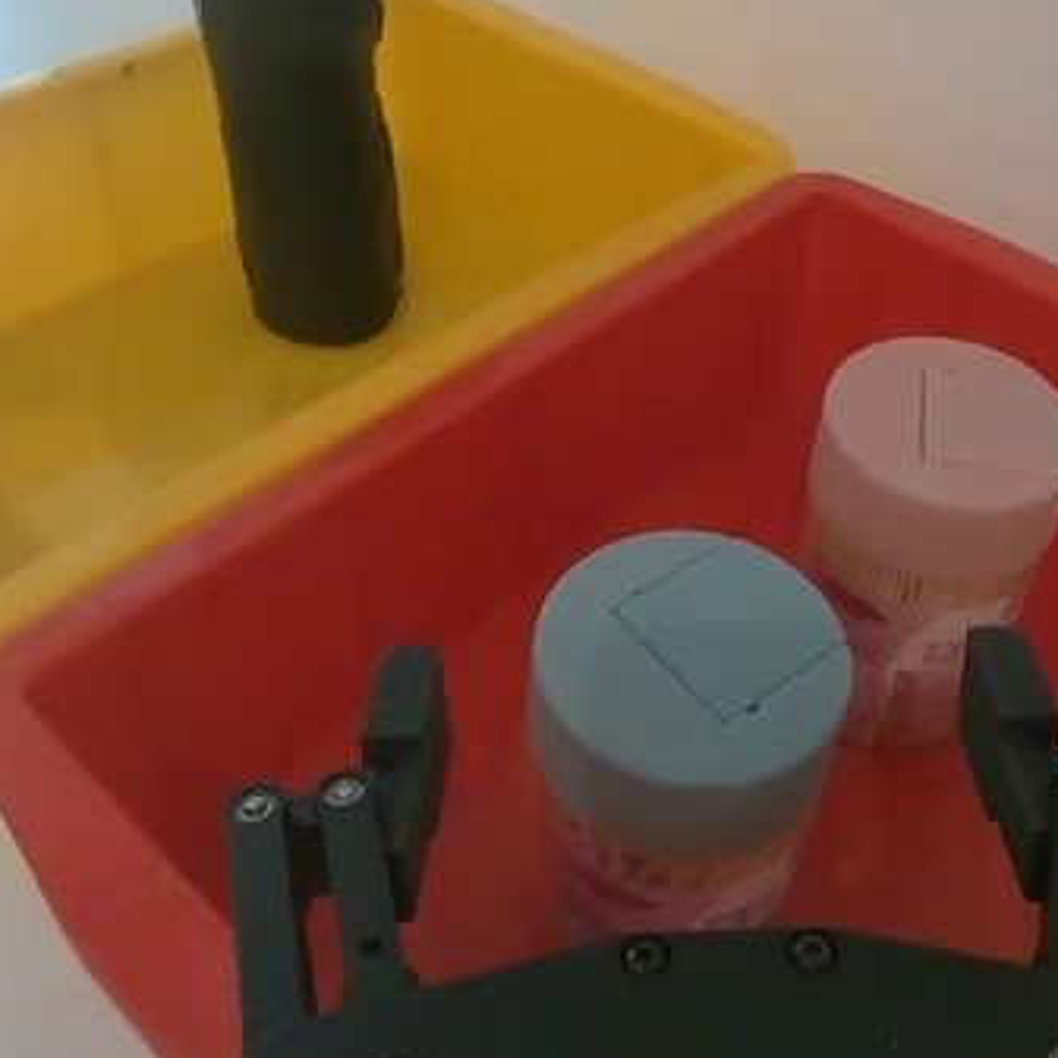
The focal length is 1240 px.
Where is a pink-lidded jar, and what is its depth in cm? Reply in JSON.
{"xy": [943, 524], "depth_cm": 21.9}
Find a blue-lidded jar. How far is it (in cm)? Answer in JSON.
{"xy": [684, 728], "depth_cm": 17.5}
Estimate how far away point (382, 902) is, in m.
0.134
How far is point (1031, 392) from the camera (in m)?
0.238
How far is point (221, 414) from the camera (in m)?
0.334
